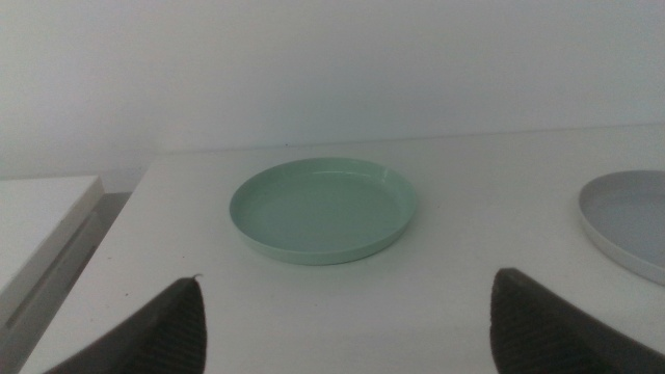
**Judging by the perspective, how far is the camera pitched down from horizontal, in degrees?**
29°

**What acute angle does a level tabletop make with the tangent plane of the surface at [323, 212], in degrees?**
0°

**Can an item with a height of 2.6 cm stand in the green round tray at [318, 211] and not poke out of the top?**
No

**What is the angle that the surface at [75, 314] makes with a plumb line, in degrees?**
90°

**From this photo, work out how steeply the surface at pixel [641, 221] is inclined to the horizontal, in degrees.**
1°

